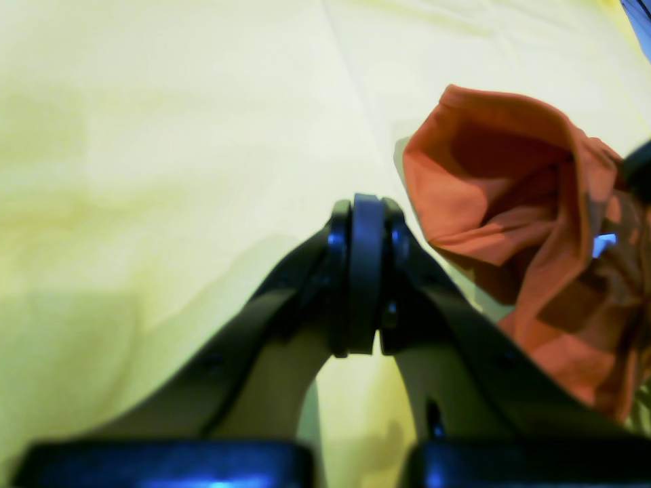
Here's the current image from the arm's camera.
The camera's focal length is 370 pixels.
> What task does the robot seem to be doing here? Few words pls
Probably handling or folding fabric
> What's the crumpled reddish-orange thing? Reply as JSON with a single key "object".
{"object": "cloth"}
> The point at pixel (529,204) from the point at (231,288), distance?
The point at pixel (529,204) and the point at (231,288) are 17.5 centimeters apart.
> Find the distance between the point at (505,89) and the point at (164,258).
In the real scene, the point at (505,89) and the point at (164,258) are separated by 29.0 centimeters, point to point.
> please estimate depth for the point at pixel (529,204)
In camera coordinates, the point at pixel (529,204) has a depth of 21.0 centimeters.
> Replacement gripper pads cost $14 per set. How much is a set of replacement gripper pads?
A set of replacement gripper pads costs $14.
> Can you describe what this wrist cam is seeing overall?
A dark gripper reaches in from the bottom of the frame over a pale yellowish surface. A crumpled reddish-orange cloth lies on the right, with a dark object partly in view at the right edge.
